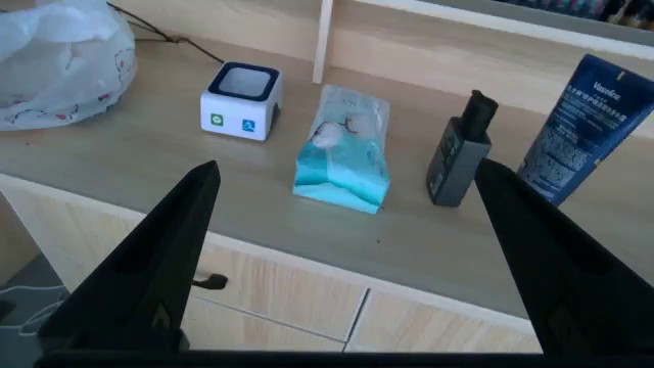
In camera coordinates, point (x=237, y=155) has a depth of 46 centimetres.
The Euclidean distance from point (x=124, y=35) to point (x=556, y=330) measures 63 centimetres.
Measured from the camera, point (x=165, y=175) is 41 centimetres away.
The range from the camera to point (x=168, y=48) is 67 centimetres.
